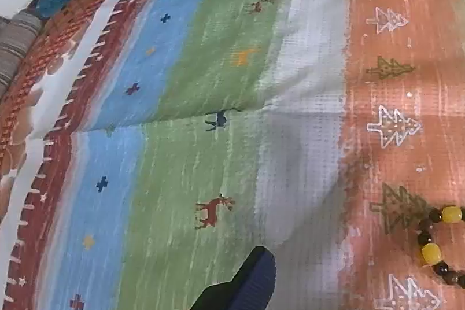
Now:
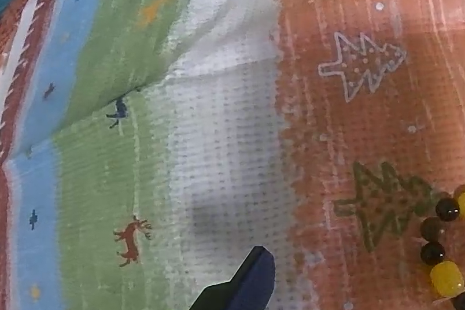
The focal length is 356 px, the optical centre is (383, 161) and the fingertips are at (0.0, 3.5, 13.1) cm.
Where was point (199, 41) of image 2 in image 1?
[288, 90]
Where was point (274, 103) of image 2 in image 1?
[337, 140]
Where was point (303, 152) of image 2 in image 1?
[353, 172]
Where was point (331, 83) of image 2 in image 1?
[373, 135]
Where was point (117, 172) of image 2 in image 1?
[207, 162]
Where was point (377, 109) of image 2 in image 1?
[400, 155]
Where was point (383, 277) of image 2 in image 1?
[394, 248]
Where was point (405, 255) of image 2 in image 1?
[408, 238]
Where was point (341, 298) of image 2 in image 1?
[367, 258]
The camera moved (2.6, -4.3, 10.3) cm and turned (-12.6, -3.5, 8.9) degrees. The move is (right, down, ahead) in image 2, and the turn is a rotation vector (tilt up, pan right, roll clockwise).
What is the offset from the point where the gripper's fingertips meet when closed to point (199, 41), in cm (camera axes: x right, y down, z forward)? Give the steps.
Same point in image 1: (288, 90)
Lens distortion: too large to triangulate
Depth: about 17.9 cm
Right of the camera: about -10.8 cm
Down from the camera: about -7.0 cm
From the fingertips = (right, down, depth) - fingertips = (-10.8, -7.0, 17.9) - (0.0, 3.5, 13.1) = (-10.8, -10.5, 4.8) cm
Would the fingertips close on that exact spot? no
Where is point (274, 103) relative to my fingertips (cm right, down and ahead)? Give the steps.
Same point in image 1: (337, 140)
Lens distortion: small
With the camera's turn undone = (337, 140) rotated by (12.6, 3.5, -8.9) degrees = (349, 66)
Disparity in x = 349 - 274 = 75 px
Pixels from centre = 349 - 383 = -34 px
Depth = (focal length * move right - pixels from centre * move ahead) / disparity = (356 * 2.6 - (-34) * 10.3) / 75 = (925.6 - (-350.2)) / 75 = 1275.8 / 75 = 17.0 cm
Right of the camera: about -5.5 cm
Down from the camera: about -2.9 cm
From the fingertips = (right, down, depth) - fingertips = (-5.5, -2.9, 17.0) - (0.0, 3.5, 13.1) = (-5.5, -6.4, 3.9) cm
Would the fingertips close on that exact spot? no
